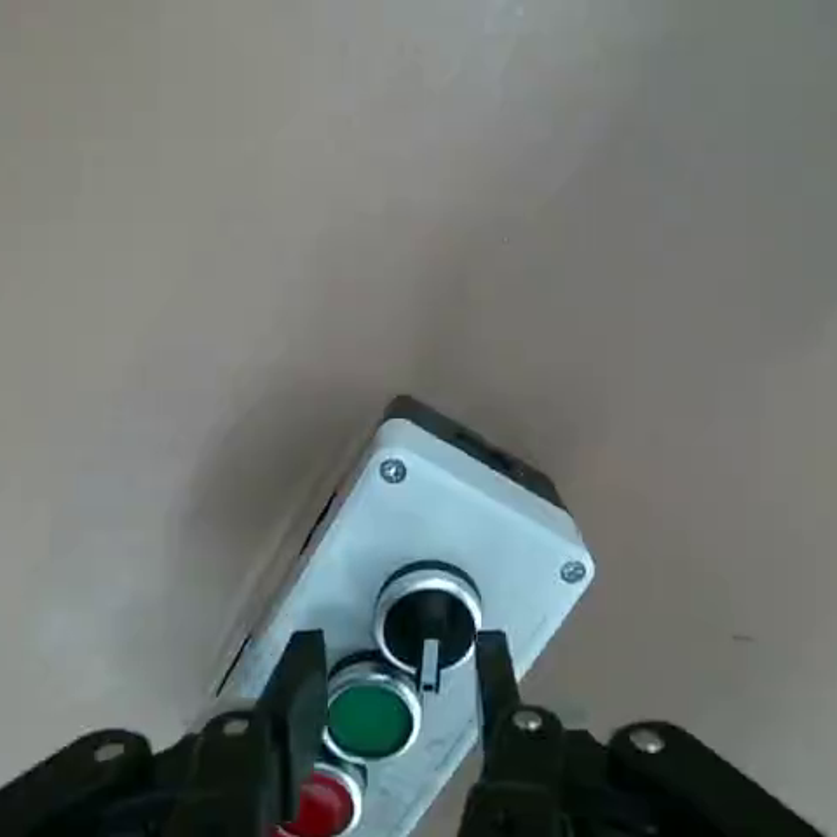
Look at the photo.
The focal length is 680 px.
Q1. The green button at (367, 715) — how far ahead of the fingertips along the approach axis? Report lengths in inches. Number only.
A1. 1

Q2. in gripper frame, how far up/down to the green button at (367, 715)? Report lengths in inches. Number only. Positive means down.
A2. 1

